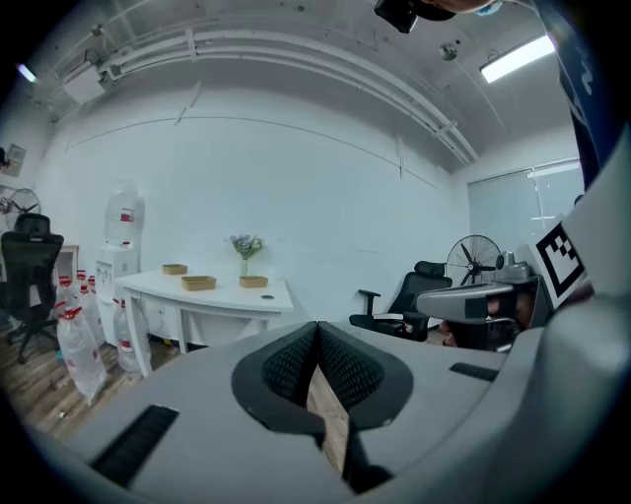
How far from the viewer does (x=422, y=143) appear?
1831mm

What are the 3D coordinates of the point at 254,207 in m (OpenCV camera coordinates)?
(-0.505, -0.360, 1.165)

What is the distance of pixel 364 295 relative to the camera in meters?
1.465

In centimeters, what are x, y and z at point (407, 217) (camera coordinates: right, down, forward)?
(114.3, -41.4, 165.6)

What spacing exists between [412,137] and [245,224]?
2.699m

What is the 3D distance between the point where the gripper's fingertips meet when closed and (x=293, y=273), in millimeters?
1174

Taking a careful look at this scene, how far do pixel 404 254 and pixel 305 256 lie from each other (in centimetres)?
121.5

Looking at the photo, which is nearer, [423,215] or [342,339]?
[342,339]

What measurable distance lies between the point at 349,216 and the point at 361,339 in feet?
4.676

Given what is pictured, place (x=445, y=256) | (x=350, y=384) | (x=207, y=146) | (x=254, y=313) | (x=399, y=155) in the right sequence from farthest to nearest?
(x=445, y=256) > (x=399, y=155) > (x=207, y=146) > (x=254, y=313) > (x=350, y=384)

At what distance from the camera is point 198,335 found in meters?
1.011

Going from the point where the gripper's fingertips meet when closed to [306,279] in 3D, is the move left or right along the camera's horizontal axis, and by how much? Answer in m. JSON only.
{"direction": "left", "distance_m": 0.091}

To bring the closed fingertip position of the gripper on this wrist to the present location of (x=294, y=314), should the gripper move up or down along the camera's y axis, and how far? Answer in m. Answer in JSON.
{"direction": "down", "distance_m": 0.521}

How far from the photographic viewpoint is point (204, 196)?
103.9 cm

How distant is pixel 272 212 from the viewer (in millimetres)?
1207

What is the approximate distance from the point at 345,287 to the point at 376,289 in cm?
38.3

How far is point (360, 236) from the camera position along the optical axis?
1.449m

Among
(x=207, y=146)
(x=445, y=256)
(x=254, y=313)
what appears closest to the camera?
(x=254, y=313)

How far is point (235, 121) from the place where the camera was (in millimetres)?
1082

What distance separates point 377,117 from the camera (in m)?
1.561

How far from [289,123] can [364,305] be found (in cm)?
204.4

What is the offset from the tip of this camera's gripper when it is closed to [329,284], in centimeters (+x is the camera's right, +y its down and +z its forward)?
(12.4, 27.0, 124.3)

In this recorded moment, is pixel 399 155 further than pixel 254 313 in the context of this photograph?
Yes

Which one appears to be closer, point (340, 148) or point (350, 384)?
point (350, 384)

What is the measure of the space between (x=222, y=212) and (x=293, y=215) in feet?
1.958

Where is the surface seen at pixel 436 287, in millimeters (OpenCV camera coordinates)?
(1171, 368, 1192)

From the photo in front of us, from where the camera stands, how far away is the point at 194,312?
1.005m
